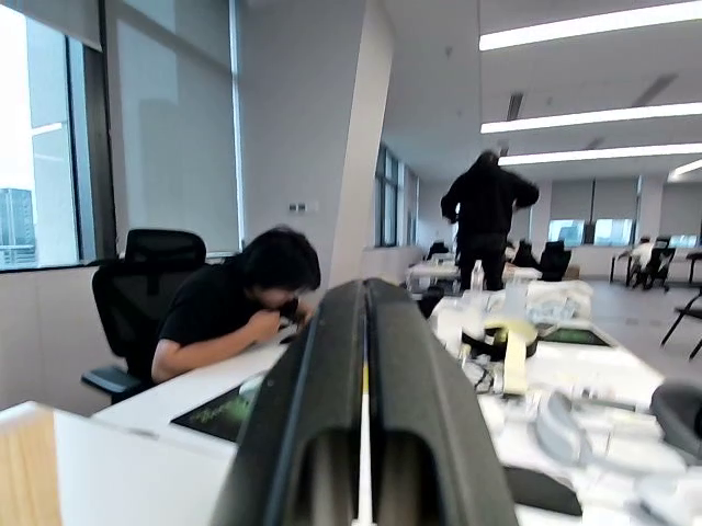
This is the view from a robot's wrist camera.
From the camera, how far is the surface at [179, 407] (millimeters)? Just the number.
691
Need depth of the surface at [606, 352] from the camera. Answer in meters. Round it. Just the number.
1.03
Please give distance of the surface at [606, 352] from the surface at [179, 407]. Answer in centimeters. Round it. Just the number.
118
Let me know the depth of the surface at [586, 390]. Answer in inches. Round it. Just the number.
26
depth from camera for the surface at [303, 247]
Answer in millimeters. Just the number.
1092
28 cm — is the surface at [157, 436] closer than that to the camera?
No.
